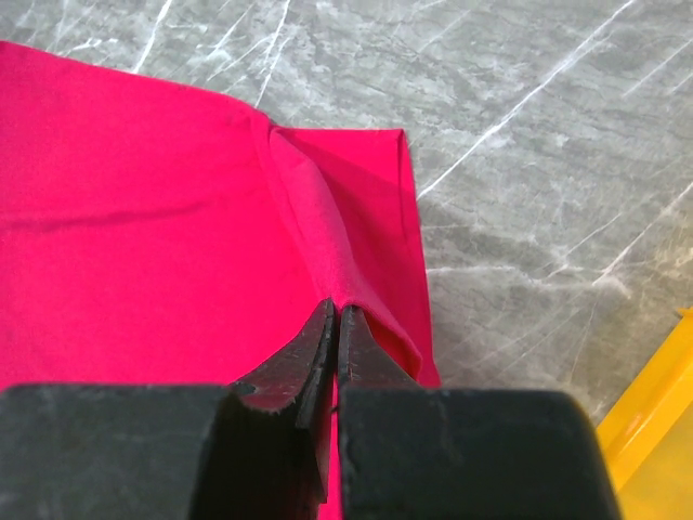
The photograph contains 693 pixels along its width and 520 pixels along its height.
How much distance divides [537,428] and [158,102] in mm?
371

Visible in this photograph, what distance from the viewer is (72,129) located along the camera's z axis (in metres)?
0.345

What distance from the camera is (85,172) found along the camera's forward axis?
1.115ft

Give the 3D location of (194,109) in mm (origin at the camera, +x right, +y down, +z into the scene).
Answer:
(-124, -114, 327)

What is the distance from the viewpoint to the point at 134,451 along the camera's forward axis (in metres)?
0.031

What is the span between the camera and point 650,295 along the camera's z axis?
0.871 feet

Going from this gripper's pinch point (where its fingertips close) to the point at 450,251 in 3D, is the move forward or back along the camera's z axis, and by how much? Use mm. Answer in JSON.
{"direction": "forward", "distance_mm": 139}

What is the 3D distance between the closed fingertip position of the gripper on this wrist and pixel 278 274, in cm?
16.5

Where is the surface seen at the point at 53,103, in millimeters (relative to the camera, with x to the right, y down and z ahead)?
(-251, -128, 350)

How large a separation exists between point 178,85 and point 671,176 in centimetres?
35.6

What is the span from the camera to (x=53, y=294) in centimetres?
34.0

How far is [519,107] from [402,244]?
0.397 feet

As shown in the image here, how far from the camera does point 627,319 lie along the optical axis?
0.267m

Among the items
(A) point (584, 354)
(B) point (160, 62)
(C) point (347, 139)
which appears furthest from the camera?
(B) point (160, 62)

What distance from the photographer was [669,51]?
27.1 cm

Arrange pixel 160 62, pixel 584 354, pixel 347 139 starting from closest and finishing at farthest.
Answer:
pixel 584 354
pixel 347 139
pixel 160 62

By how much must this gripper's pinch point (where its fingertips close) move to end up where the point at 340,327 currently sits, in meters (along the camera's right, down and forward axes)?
(0.001, 0.001, -0.030)

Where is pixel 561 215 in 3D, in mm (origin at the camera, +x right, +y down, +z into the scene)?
(135, -28, 277)

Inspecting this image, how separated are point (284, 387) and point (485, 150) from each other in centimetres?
25.4

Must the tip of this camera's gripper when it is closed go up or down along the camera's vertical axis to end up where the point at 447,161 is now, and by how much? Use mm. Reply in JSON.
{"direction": "up", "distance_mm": 84}

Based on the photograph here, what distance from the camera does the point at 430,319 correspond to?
0.288m

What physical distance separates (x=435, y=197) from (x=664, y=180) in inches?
5.65

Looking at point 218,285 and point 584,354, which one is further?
point 218,285

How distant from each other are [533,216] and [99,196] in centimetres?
32.7

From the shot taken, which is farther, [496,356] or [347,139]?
[347,139]

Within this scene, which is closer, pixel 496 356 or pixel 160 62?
pixel 496 356

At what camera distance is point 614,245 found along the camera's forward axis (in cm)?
27.1
